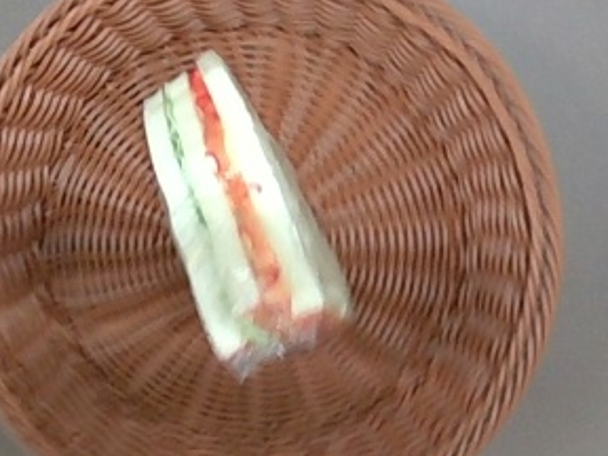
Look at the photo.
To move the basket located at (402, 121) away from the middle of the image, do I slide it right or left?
Right.
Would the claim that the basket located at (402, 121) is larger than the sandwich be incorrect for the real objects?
No.
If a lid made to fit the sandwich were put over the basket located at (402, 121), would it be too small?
Yes.
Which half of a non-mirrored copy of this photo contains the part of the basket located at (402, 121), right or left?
Right.
